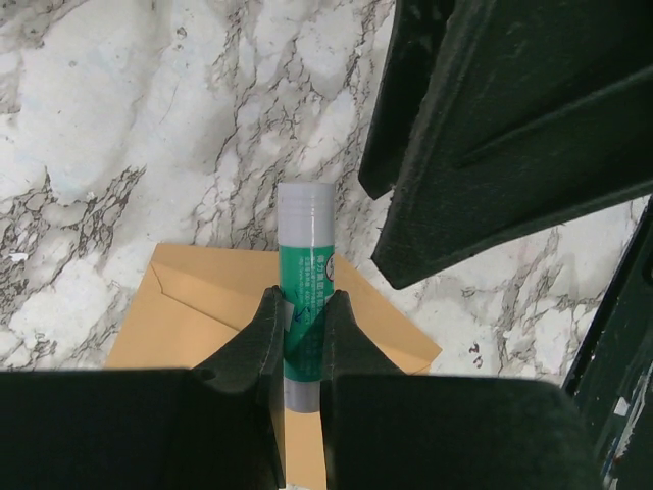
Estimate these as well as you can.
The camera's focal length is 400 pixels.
> Which is more close to camera, the surface at (x=205, y=339) or the surface at (x=22, y=376)?
surface at (x=22, y=376)
> Give the pixel coordinates of a green-and-grey glue stick.
(x=305, y=250)
> Distance of the surface at (x=603, y=266) from the lens, in meters? Round it. Just the number.
0.37
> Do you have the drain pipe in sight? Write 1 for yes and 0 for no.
0
> How far is the kraft-brown paper envelope at (x=194, y=301) from me, looking through this camera, in meters? Round it. Just the number.
0.27
